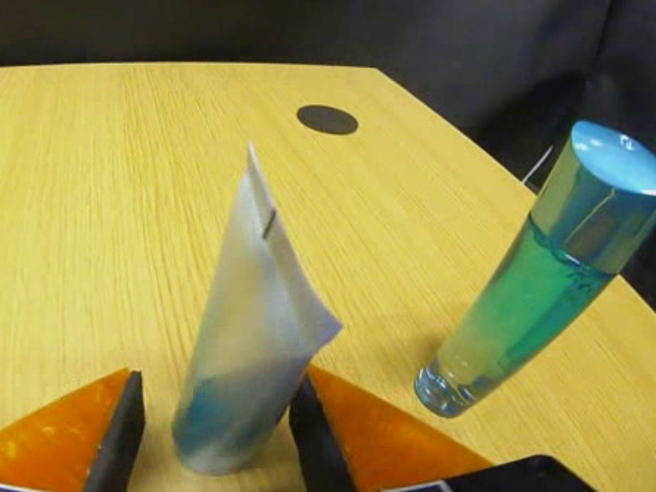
Which is farther out, the surface at (454, 404) or the surface at (170, 447)?
a: the surface at (454, 404)
b: the surface at (170, 447)

a

Which is farther out, the surface at (453, 159) or the surface at (435, 212)?
a: the surface at (453, 159)
b: the surface at (435, 212)

a

Which is farther out, the surface at (158, 382) or the surface at (544, 218)?
a: the surface at (544, 218)
b: the surface at (158, 382)

b

Let me know the depth of the surface at (165, 277).
a: 75 millimeters
b: 44 millimeters
c: 126 millimeters
d: 214 millimeters

d

How far is the surface at (453, 159) away from the surface at (170, 447)?
a: 489 millimeters
b: 323 millimeters

b

The surface at (454, 404) from the surface at (158, 382), distance?
a: 123 millimeters
b: 216 millimeters

a

How far is it from the surface at (544, 218) over to the surface at (435, 212)?
a: 187 millimeters
b: 303 millimeters

a

